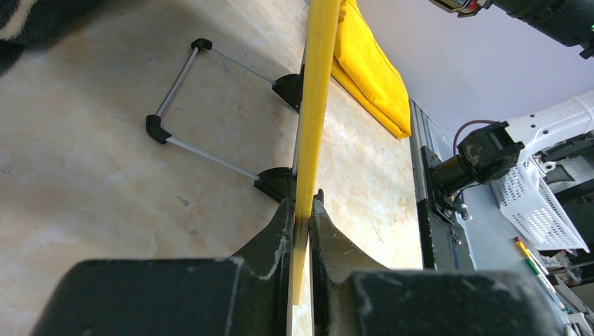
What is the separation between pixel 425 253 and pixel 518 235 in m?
0.610

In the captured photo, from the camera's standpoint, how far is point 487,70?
0.739 m

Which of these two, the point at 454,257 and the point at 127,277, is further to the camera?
the point at 454,257

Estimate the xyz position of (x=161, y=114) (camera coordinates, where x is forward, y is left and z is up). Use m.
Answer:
(0.252, 0.118, 0.045)

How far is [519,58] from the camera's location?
0.706 meters

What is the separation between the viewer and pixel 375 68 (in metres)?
0.592

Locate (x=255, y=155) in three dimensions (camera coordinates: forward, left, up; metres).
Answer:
(0.303, 0.047, 0.012)

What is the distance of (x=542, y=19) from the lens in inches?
11.59

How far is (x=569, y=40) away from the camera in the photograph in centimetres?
30.4

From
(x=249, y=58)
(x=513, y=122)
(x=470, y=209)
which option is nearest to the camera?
(x=249, y=58)

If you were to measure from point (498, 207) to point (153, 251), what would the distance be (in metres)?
0.946

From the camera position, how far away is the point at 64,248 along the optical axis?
0.162 meters

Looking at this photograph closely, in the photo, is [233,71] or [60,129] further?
[233,71]

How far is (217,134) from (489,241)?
0.650m

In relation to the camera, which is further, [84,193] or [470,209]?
[470,209]

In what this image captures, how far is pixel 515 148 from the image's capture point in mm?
491

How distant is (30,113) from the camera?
18.5cm

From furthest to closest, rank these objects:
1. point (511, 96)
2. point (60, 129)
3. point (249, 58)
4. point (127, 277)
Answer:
1. point (511, 96)
2. point (249, 58)
3. point (60, 129)
4. point (127, 277)

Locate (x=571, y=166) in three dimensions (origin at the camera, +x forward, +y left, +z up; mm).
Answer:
(5424, -4884, 34)

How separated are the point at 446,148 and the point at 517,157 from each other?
0.326 metres

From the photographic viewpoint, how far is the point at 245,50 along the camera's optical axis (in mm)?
392

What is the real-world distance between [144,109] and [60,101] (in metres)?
0.055

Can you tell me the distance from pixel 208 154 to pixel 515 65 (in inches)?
30.92
